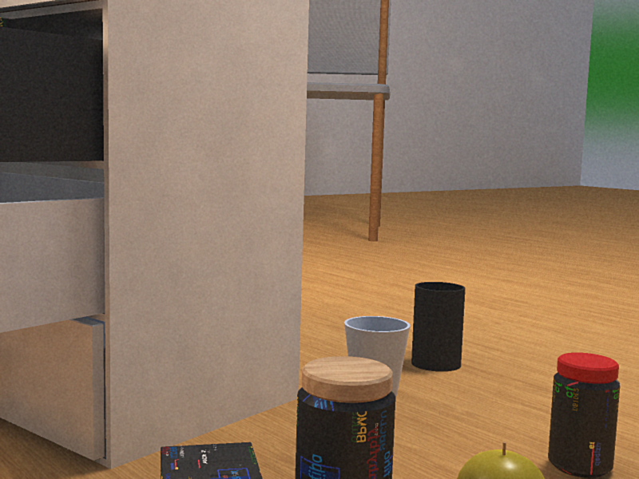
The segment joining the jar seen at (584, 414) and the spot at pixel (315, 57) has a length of 210.7 cm.
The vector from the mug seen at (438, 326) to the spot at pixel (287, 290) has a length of 25.7 cm.
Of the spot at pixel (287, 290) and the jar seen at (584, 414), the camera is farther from the spot at pixel (287, 290).
